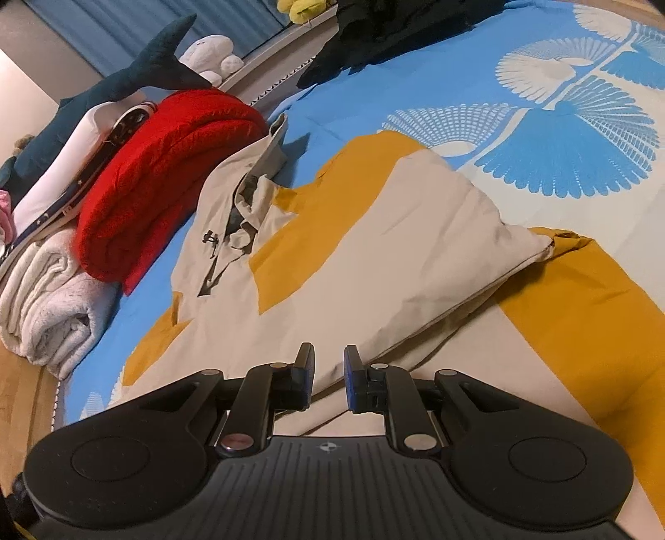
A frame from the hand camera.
Pixel (101, 75) to pixel (537, 322), how far? [centimeters]
About 201.4 centimeters apart.

Tell me the distance between the camera and the blue plush shark at pixel (124, 79). [centimeters]
About 55.2 centimeters from the camera.

If I drew a straight line from the folded red blanket at pixel (166, 182) to pixel (203, 33), how long would it be? [centimeters]
Straight line: 125.6 centimeters.

Between pixel (173, 250) and the blue plush shark at pixel (124, 79), how far is it? [centimeters]
Looks like 50.4 centimeters.

